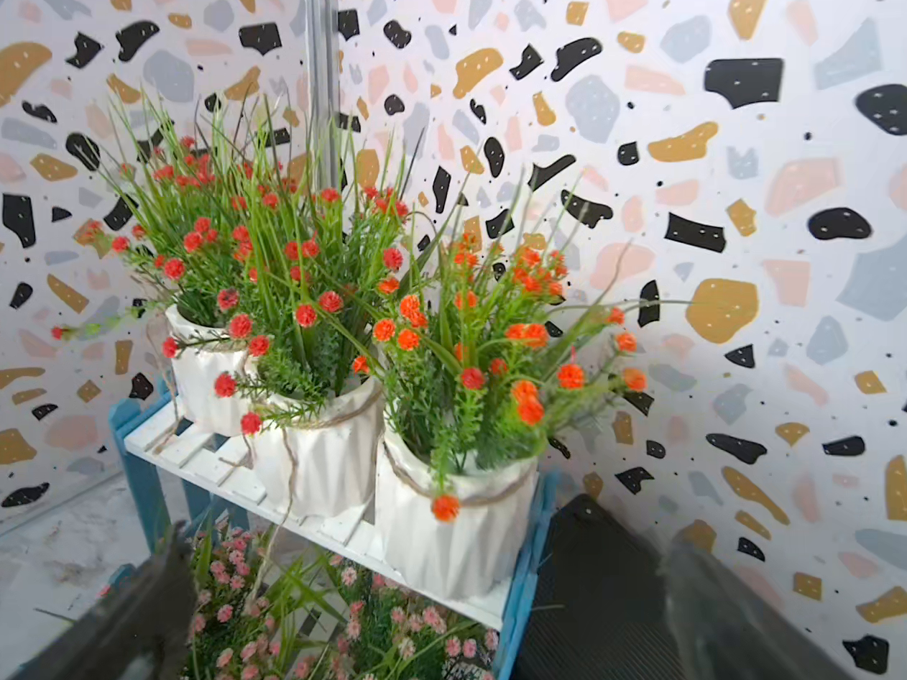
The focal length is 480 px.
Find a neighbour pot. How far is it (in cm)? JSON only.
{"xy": [453, 559], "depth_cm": 24.3}
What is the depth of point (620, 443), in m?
0.569
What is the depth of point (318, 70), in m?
0.685
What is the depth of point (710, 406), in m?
0.487
